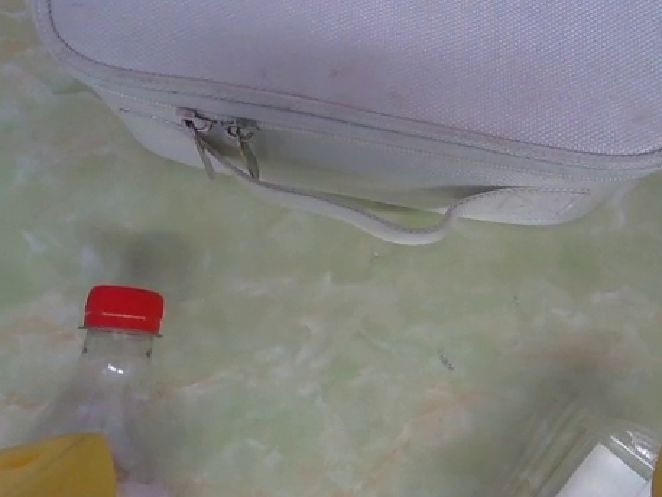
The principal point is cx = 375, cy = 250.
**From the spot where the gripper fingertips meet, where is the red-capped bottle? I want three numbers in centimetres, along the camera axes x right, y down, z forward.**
(-11.7, 3.1, 16.5)

